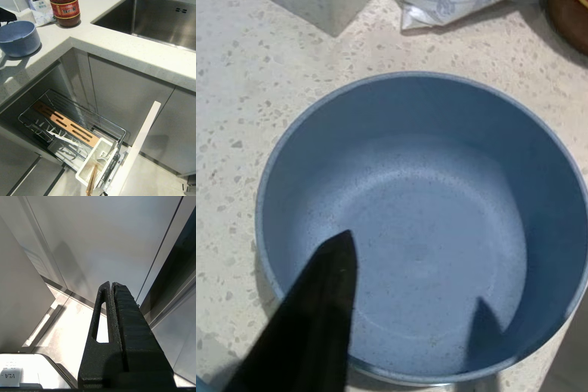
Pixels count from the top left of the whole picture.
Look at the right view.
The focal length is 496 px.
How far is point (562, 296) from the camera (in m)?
0.193
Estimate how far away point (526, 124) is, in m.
0.205
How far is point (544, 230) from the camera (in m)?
0.216
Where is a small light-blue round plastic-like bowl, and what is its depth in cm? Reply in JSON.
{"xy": [424, 224], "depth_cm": 22.8}
